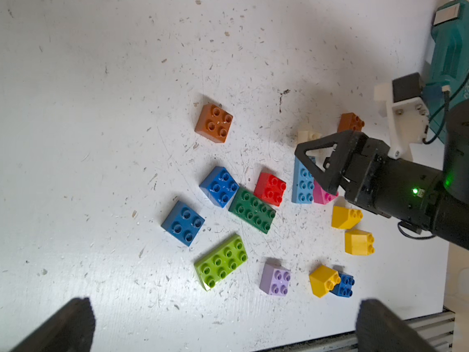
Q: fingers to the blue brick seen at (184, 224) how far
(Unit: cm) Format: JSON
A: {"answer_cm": 19.6}
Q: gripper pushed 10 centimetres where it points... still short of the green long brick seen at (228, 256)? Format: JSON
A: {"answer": true}
